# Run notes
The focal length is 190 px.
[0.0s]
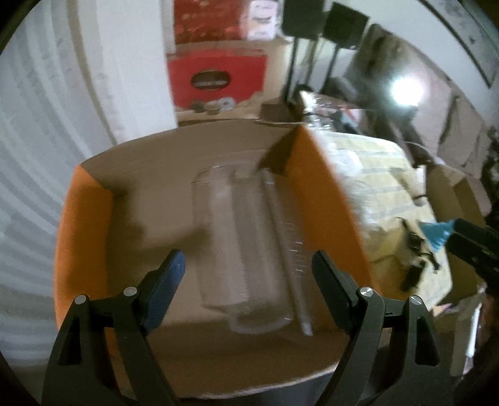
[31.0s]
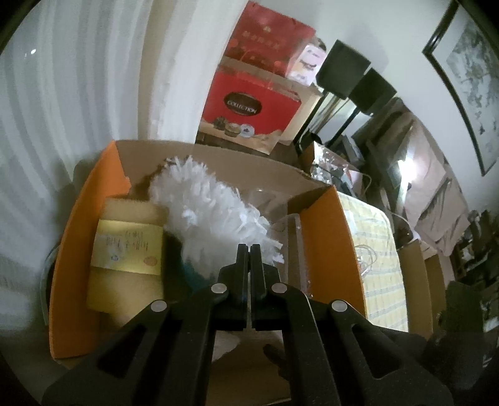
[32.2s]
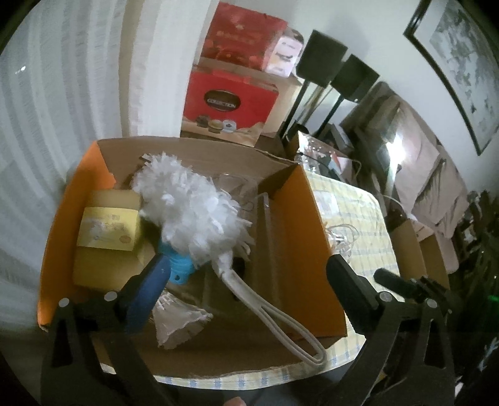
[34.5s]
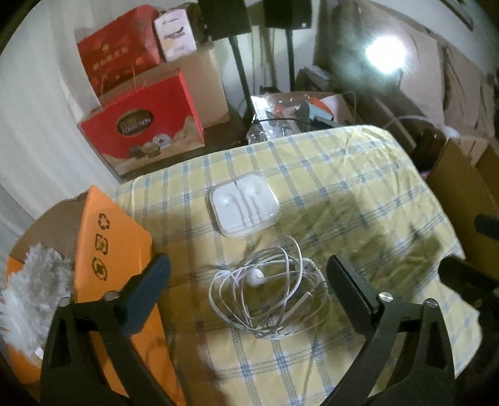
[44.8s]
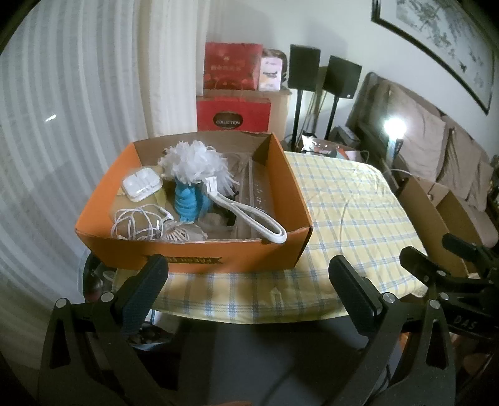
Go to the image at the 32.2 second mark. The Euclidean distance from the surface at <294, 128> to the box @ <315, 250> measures 93.7 centimeters.
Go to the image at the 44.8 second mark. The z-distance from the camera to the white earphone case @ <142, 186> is 26.4 centimeters.
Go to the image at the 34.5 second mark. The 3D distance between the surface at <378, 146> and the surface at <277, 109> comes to 39.9 centimeters.
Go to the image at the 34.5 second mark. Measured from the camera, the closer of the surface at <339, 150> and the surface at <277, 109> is the surface at <339, 150>.
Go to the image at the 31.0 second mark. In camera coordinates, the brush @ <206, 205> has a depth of 16.8 centimeters.
